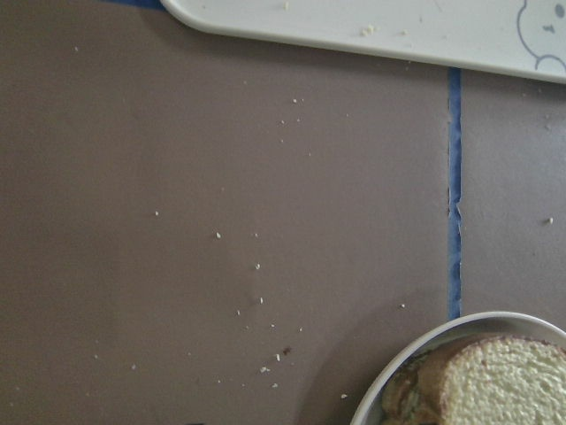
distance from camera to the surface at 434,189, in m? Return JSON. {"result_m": 0.265}
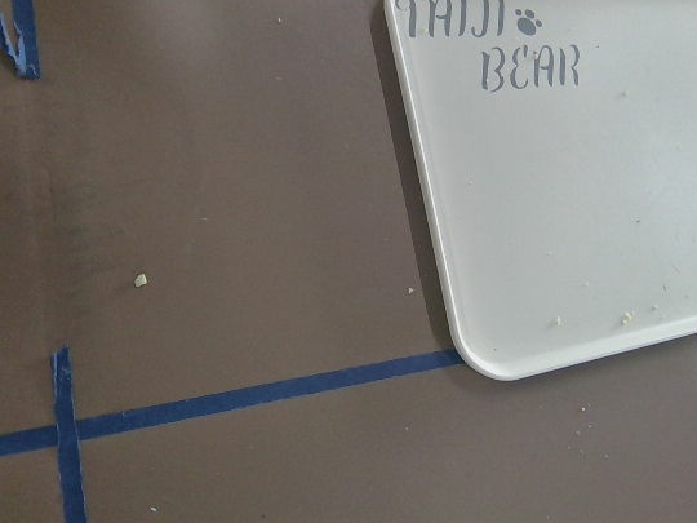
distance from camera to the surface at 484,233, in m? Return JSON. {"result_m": 0.366}
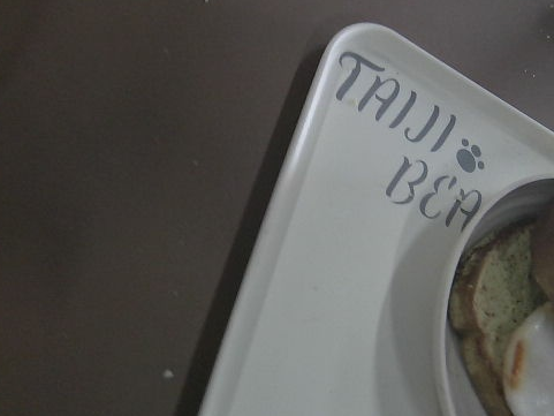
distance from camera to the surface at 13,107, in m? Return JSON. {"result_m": 0.227}
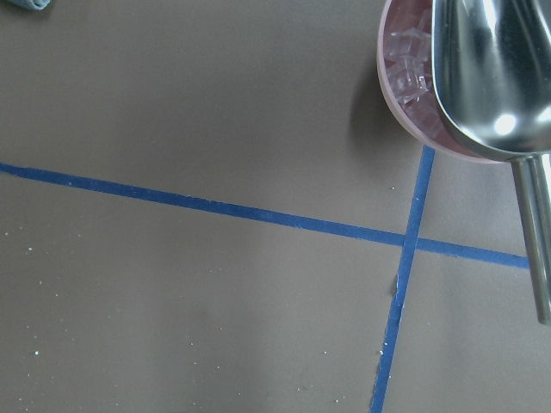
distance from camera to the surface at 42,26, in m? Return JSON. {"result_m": 0.330}
